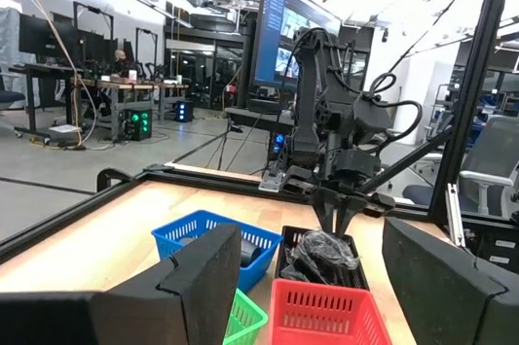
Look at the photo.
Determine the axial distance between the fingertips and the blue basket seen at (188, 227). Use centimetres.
33.7

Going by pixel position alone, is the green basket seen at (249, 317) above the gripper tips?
no

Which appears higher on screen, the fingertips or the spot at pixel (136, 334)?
the fingertips

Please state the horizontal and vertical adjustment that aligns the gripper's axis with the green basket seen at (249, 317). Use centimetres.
left: 4.2 and down: 18.3

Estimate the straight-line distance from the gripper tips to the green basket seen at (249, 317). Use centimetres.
23.7

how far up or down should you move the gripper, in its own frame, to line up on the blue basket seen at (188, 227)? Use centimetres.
down: 19.4

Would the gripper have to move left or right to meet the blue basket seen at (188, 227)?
left

